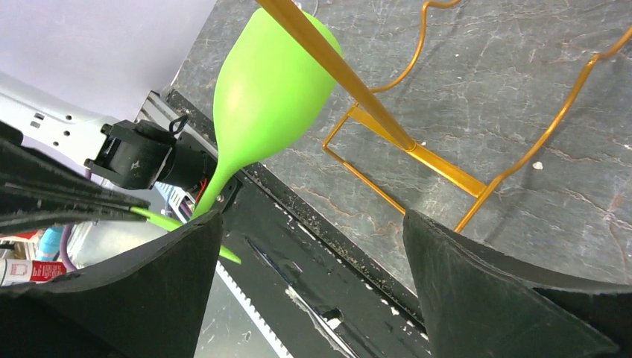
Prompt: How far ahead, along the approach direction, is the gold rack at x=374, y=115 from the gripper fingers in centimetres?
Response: 8.7 cm

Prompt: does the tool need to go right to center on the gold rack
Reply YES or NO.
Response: YES

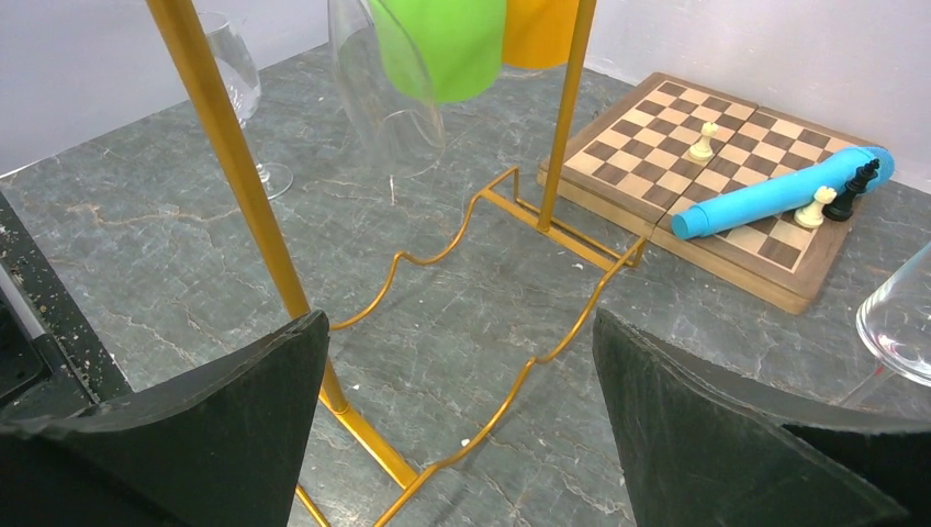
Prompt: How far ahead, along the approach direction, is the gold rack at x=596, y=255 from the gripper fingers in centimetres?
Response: 22.2 cm

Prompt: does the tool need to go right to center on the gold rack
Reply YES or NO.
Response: YES

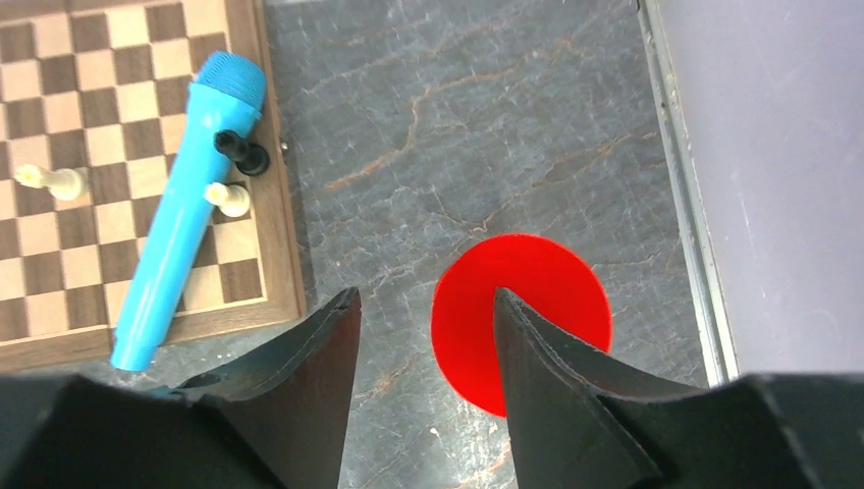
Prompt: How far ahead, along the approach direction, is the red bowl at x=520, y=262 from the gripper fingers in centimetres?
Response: 4.2 cm

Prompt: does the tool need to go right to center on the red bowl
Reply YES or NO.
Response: YES

